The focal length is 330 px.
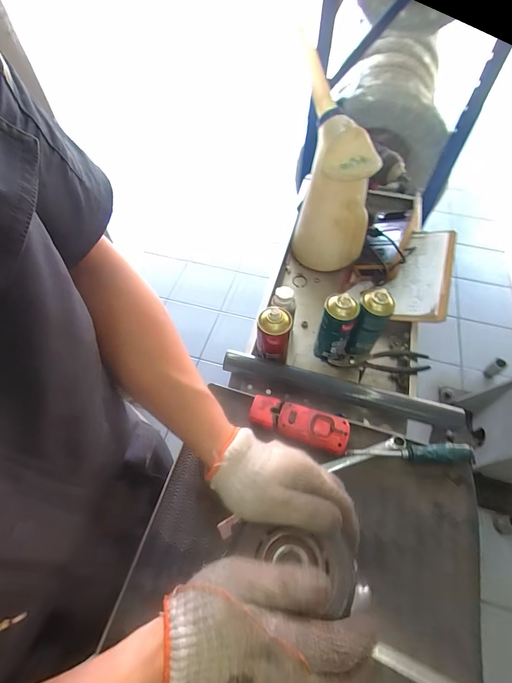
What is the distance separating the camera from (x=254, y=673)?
0.231m

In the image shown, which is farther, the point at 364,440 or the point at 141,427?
the point at 364,440

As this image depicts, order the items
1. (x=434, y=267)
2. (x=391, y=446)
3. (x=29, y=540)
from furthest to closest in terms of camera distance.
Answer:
(x=434, y=267), (x=391, y=446), (x=29, y=540)

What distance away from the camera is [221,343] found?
1733 mm

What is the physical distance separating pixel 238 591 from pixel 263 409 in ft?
1.019

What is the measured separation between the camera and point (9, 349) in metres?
0.180

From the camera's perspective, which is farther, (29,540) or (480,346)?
(480,346)

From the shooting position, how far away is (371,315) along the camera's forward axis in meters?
0.628

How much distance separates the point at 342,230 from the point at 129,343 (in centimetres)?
62.9

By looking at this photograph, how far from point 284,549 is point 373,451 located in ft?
0.885

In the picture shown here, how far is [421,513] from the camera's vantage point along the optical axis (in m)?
0.484

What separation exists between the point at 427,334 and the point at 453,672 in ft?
4.605

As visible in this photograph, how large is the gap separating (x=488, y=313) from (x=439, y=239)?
1418 millimetres

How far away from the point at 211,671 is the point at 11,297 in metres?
0.279

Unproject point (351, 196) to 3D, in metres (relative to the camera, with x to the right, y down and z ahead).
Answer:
(0.203, -0.308, 0.707)

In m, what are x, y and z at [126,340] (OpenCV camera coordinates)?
(-0.120, -0.001, 0.308)

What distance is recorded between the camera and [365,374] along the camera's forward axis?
0.741 metres

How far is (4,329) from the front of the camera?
17.5 cm

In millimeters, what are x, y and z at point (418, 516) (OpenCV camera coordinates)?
(236, 254, 483)

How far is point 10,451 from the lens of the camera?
19.8 cm

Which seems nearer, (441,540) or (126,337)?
(126,337)

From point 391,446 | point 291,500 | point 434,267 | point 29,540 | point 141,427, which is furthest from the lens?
point 434,267

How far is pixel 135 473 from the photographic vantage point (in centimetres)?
43.1
